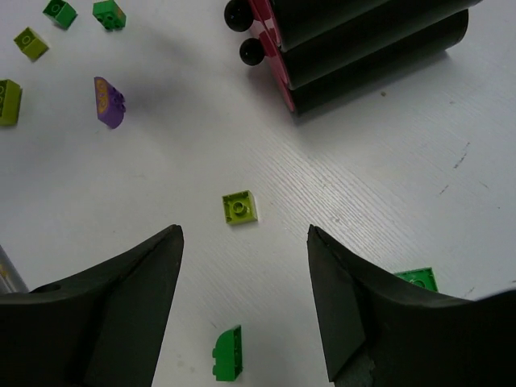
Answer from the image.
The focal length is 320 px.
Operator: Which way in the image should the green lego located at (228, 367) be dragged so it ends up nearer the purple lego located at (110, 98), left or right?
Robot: Left
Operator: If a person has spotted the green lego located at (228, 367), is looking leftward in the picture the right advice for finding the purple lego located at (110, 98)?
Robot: Yes
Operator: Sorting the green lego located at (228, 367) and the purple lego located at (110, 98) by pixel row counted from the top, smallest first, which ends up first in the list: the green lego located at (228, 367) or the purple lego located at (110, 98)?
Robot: The purple lego
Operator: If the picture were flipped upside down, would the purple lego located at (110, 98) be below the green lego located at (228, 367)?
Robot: Yes
